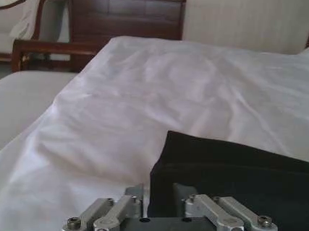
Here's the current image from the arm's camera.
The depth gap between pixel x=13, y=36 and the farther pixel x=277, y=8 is 1.9 feet.
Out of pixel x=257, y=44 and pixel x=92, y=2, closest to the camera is pixel x=92, y=2.
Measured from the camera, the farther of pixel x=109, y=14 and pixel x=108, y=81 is pixel x=109, y=14.
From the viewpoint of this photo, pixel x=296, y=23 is 11.2 feet away.
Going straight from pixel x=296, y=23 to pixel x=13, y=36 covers 10.2 feet.
